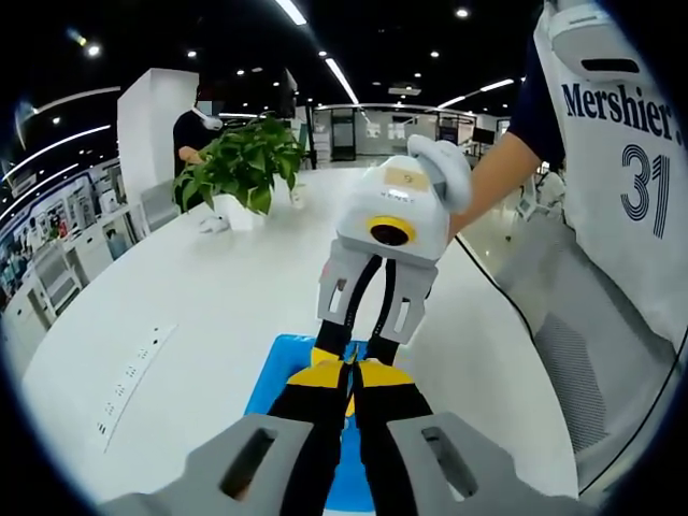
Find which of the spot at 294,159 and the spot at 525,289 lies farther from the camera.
The spot at 294,159.

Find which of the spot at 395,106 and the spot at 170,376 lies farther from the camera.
The spot at 395,106.

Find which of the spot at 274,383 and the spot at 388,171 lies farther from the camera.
The spot at 274,383.

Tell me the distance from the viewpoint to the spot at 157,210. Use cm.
159.8 cm.

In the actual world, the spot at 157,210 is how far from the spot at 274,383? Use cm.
234.0 cm.

